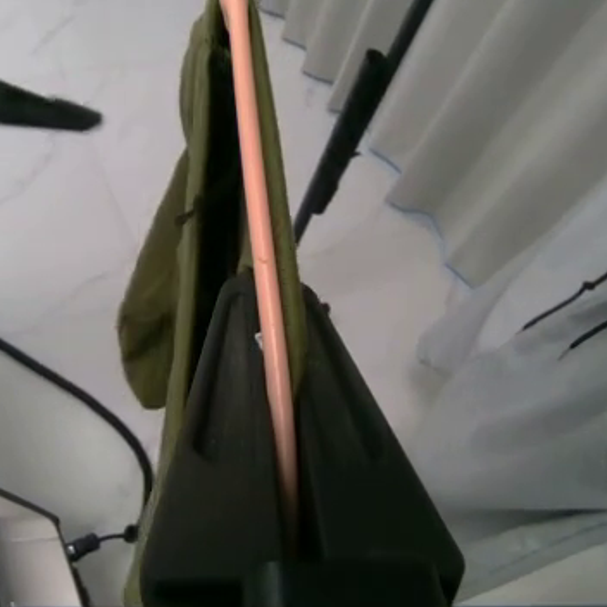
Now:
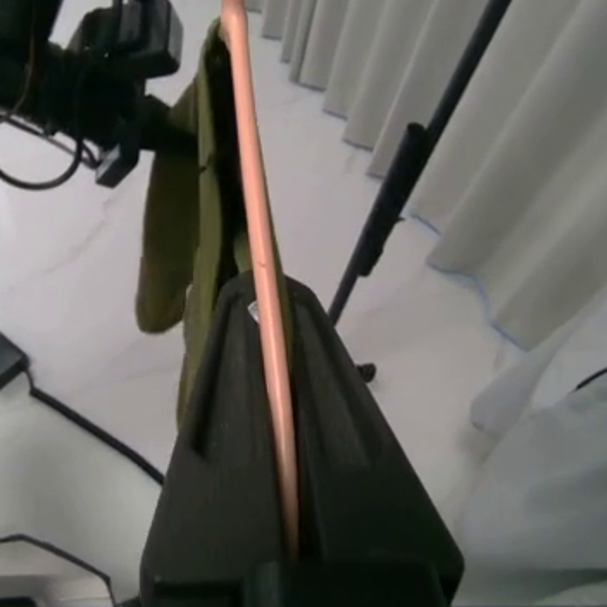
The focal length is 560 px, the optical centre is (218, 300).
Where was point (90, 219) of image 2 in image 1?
[36, 151]
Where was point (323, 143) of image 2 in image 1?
[283, 75]
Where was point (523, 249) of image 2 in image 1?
[479, 189]
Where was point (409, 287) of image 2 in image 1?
[365, 226]
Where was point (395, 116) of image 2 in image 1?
[357, 49]
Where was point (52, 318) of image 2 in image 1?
out of view
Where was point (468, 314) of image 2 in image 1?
[422, 254]
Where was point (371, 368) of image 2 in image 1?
[325, 307]
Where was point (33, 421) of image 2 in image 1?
out of view
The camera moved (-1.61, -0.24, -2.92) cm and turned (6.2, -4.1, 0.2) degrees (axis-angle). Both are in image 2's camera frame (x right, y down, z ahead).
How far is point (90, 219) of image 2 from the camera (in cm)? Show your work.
In image 1: (36, 151)
Lens distortion: small
Corrected for the turn = (36, 151) rotated by (-6.2, 4.1, -0.2) degrees = (82, 217)
Shift in x = 82 - 90 = -8 px, too small to triangulate
Depth ≈ 158.5 cm
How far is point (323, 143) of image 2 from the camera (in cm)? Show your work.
In image 1: (283, 75)
Lens distortion: small
Corrected for the turn = (283, 75) rotated by (-6.2, 4.1, -0.2) degrees = (320, 140)
Shift in x = 320 - 323 = -3 px, too small to triangulate
Depth ≈ 191.9 cm
